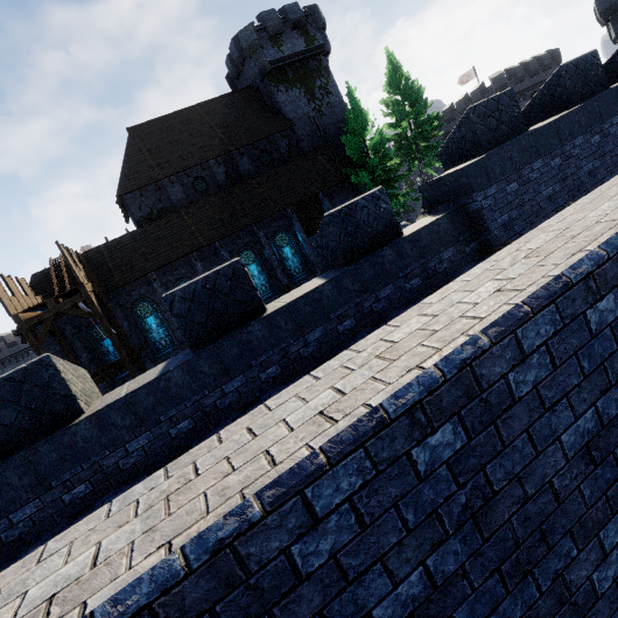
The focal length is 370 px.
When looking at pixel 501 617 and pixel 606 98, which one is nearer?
pixel 501 617

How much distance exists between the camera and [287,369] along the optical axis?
5961mm

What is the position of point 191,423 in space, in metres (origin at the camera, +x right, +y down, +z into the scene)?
(-1.73, 1.66, 5.44)

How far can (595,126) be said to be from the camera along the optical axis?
802 centimetres

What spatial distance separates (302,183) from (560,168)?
2288cm

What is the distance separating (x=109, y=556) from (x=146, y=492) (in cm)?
44

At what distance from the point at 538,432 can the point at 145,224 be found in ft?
95.7

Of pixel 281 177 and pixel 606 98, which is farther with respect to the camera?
pixel 281 177

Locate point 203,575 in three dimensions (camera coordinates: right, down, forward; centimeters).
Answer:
(-46, 113, 162)

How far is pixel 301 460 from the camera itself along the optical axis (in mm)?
1821

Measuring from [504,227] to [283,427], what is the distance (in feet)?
21.7

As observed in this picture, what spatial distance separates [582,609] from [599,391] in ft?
4.47

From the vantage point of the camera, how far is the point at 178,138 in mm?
29043

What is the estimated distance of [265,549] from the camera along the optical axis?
67.6 inches

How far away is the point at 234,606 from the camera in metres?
1.67

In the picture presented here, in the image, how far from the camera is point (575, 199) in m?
7.84

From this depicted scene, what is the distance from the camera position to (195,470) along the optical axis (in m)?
2.20

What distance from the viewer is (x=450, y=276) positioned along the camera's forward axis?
6.94 meters

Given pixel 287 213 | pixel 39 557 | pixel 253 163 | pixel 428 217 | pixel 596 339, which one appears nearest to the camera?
pixel 39 557

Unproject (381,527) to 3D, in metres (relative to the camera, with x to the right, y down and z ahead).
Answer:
(0.36, 1.09, 1.94)

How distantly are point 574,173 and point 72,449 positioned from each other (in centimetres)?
1016

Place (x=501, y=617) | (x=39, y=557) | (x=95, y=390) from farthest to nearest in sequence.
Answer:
(x=95, y=390) > (x=501, y=617) > (x=39, y=557)

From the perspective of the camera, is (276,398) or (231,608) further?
(276,398)
